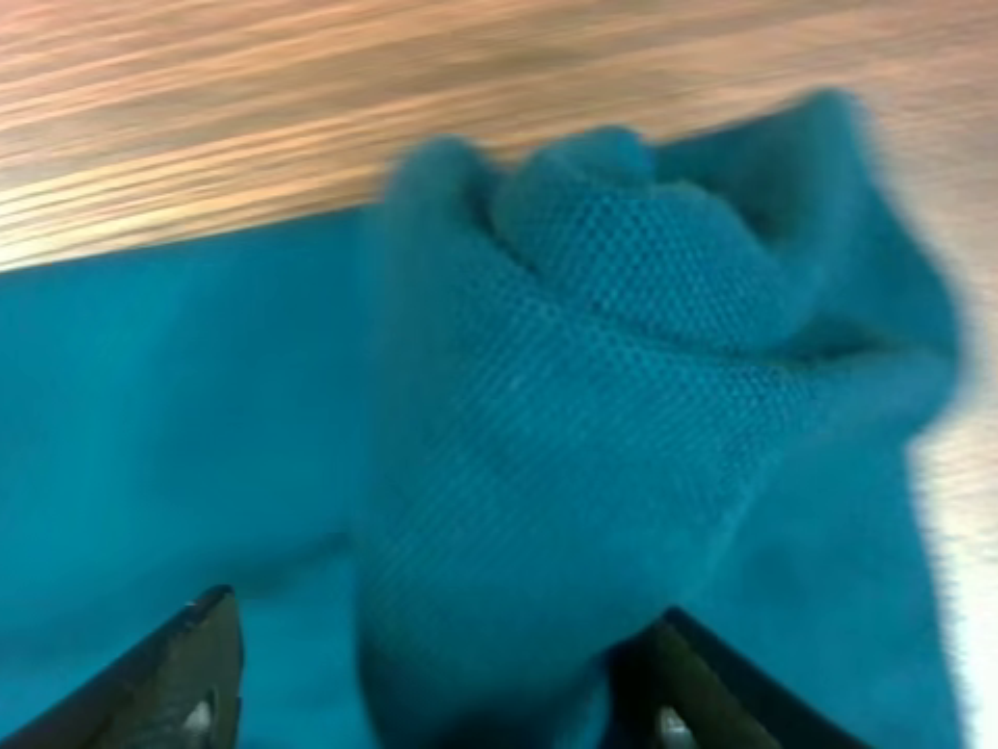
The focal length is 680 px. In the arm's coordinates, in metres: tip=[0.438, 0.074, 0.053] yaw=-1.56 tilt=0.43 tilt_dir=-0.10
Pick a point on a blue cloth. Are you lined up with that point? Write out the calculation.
Blue cloth: at (337, 388)
Going straight down, the gripper lands at: (432, 522)
Offset right in the picture ≈ -0.022 m
Offset up in the picture ≈ 0.030 m
Picture right, in the arm's axes = (cos(yaw), sin(yaw)) = (cos(-1.56), sin(-1.56)) = (0.011, -1.000)
Picture up, in the arm's axes = (-sin(yaw), cos(yaw)) = (1.000, 0.011)
Move = offset right × picture right + offset up × picture up = -0.022 × (0.011, -1.000) + 0.030 × (1.000, 0.011) = (0.030, 0.022) m
New position = tip + move = (0.438, 0.074) + (0.030, 0.022) = (0.468, 0.096) m
Distance to move = √(0.030² + 0.022²) = 0.037 m
Lined up (within 0.02 m)? 0.037 ≥ 0.02, so no
